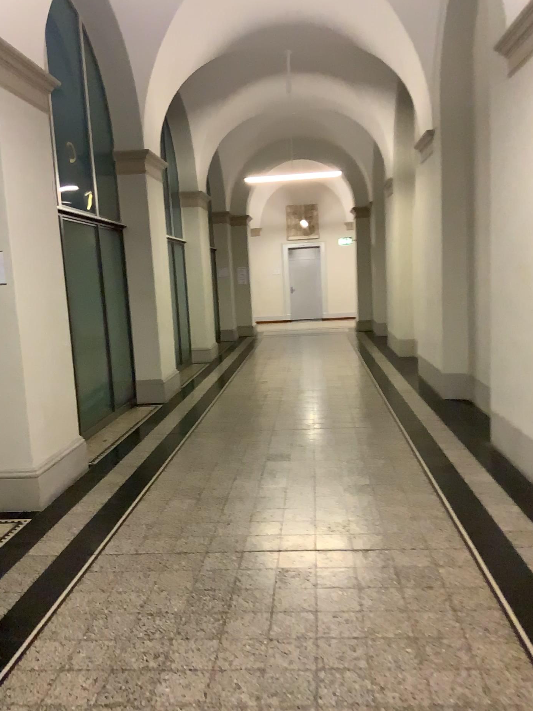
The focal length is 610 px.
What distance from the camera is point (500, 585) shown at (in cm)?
284

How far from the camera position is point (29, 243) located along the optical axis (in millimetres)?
4134

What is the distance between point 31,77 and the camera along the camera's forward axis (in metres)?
4.20

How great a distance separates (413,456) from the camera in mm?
4784

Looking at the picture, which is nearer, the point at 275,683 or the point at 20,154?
the point at 275,683

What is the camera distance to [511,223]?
4.34 metres

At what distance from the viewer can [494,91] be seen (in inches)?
192

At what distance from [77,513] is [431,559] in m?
2.27

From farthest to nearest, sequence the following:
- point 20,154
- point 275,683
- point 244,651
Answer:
1. point 20,154
2. point 244,651
3. point 275,683

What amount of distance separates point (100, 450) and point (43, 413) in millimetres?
689

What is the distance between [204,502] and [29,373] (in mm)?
1471

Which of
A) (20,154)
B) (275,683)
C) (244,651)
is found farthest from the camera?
(20,154)

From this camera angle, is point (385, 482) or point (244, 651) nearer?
point (244, 651)

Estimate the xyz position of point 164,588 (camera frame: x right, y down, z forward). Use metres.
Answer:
(-0.50, 1.14, 2.99)

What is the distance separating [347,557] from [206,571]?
736 mm

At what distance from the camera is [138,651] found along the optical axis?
98.4 inches

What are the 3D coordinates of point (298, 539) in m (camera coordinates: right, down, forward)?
(0.18, 1.04, 3.45)

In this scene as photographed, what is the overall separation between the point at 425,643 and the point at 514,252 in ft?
9.31

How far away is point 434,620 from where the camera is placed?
2.61 m

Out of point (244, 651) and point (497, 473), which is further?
point (497, 473)

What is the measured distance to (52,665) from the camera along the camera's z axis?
242cm

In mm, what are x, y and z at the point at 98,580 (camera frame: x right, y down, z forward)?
(-855, 1139, 3109)

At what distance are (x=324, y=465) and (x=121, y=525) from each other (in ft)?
5.44
